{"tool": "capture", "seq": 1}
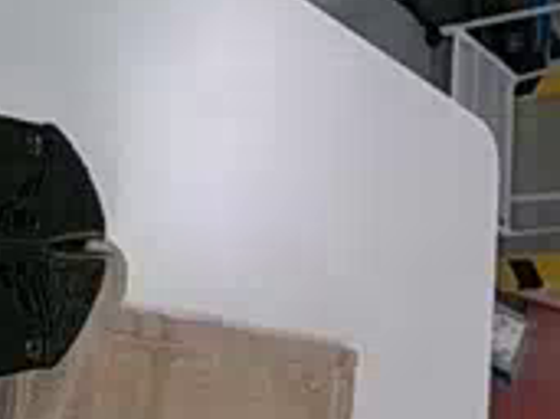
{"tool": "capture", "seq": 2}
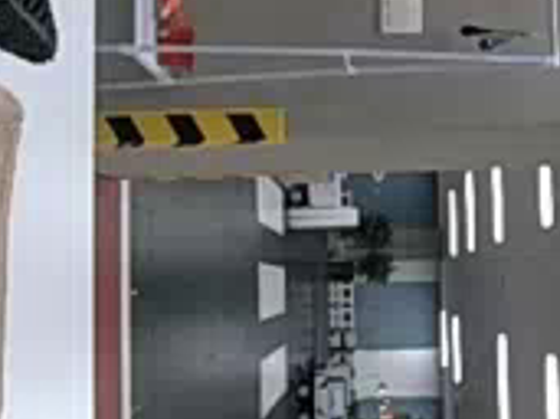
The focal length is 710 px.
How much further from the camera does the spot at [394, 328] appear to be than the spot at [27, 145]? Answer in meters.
10.10
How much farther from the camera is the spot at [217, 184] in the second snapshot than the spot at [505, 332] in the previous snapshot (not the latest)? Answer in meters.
3.05
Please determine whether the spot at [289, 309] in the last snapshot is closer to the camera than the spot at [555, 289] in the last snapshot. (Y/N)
N
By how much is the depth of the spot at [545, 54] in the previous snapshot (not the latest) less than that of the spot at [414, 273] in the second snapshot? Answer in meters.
8.40
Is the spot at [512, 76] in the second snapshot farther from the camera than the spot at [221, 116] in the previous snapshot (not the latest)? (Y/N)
Y
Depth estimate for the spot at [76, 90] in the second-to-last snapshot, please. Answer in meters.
0.35
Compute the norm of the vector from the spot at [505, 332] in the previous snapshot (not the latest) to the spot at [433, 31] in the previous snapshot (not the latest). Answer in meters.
0.92
